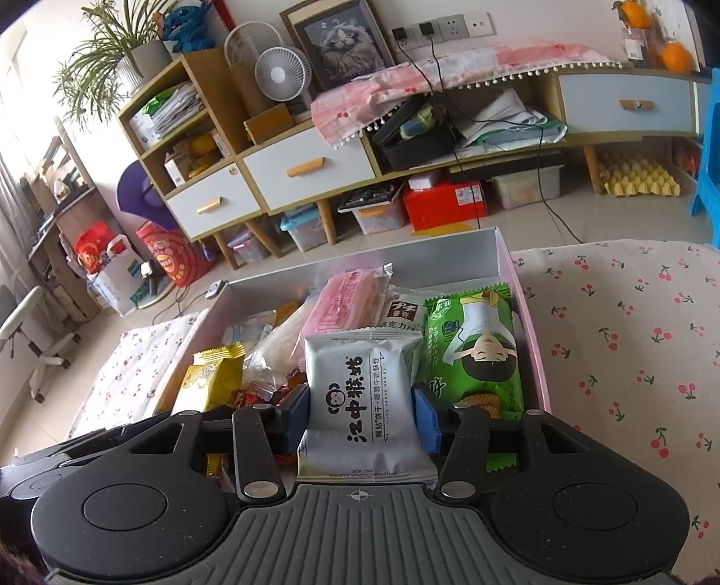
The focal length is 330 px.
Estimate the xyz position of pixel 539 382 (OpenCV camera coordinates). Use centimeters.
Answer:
(8.1, 3.3, 13.5)

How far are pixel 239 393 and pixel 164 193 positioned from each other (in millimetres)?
1159

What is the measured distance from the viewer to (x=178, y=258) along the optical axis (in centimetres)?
130.1

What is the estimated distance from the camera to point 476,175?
0.816m

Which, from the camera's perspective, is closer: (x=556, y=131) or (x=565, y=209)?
(x=556, y=131)

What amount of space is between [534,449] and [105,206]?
2167mm

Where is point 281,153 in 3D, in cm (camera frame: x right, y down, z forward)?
(-22.7, -45.0, 87.2)

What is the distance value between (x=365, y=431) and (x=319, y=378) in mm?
28

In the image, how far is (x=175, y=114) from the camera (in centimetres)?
79.6

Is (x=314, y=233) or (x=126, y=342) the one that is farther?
(x=314, y=233)

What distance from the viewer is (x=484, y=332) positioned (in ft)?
0.533

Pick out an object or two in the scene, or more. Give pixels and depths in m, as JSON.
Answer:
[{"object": "grey biscuit pack", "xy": [355, 400], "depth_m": 0.127}]

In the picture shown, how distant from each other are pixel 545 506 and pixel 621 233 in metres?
0.894

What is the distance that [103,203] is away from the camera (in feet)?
4.766

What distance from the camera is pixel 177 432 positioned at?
7.8cm

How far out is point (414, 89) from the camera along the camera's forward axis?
0.693 m

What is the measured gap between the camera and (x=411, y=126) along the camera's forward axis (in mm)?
735

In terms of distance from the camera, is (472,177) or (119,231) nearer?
(472,177)
